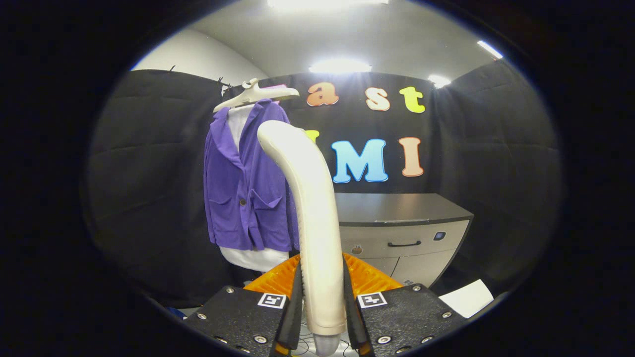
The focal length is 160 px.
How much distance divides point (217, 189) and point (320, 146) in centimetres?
68.4

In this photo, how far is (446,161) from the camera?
0.898 m

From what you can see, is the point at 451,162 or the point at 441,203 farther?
the point at 451,162

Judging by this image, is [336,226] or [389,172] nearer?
[336,226]

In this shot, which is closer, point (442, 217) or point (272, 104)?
point (442, 217)

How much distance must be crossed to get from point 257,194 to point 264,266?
304mm

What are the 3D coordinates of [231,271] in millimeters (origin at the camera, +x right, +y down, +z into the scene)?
(-713, 786, 962)

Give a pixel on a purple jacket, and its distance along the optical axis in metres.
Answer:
(240, 188), 0.462 metres

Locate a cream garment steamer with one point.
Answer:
(312, 208)

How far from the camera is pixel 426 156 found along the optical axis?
962 millimetres

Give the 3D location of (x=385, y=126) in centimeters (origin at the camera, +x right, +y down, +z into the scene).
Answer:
(42.4, -44.9, 96.4)

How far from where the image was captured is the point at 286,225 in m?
0.492

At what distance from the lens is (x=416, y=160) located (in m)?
0.970

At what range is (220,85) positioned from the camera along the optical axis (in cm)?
96.9

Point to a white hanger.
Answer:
(253, 95)

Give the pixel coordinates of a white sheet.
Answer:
[469,297]

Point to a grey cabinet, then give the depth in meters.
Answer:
[402, 233], 0.413 meters

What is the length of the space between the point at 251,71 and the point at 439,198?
3.239 metres

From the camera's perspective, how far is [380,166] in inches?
38.55

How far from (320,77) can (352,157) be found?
74.6 cm

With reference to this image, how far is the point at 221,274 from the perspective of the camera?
0.864 metres

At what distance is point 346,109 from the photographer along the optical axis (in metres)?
0.970
